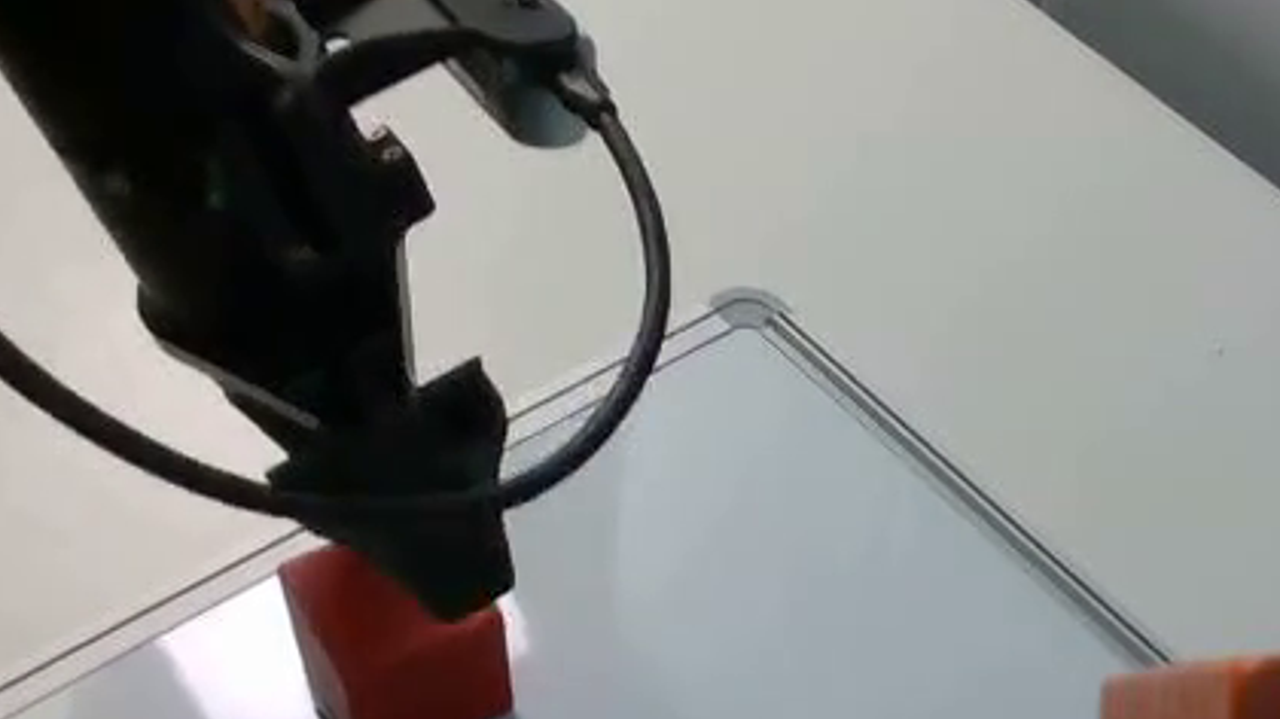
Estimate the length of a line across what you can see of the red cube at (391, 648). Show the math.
Real size ≈ 6.4 cm
Edge pixels: (304, 672), (504, 618)
Size in the image = √((504 - 304)² + (672 - 618)²) = 207 px
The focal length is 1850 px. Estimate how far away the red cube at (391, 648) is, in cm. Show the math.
Depth = focal length · real size / size in the image = 1850 · 6.4 / 207 = 57.2 cm
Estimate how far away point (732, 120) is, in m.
0.782
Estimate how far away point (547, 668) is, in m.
0.593
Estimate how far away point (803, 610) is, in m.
0.618
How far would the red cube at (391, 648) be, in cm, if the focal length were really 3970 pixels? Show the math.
Depth = focal length · real size / size in the image = 3970 · 6.4 / 207 = 122.7 cm
